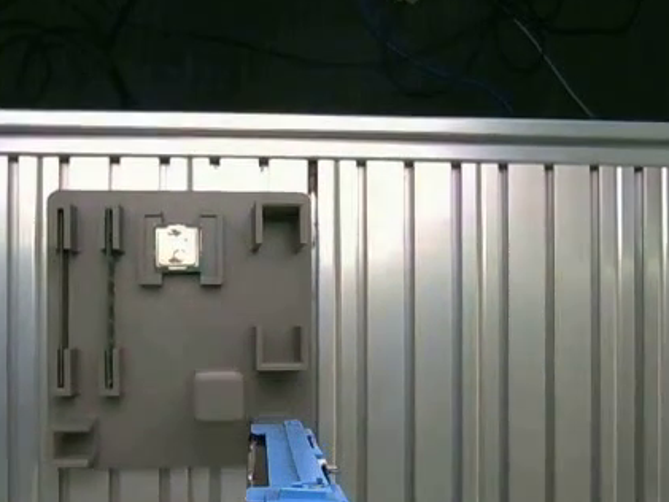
Quick one: depth of the grey parts holder at (180,294)? I need it in inches. Answer: I'd say 19.4 in.
Width across the grey parts holder at (180,294), please. I need it in inches. Answer: Maybe 8.0 in.
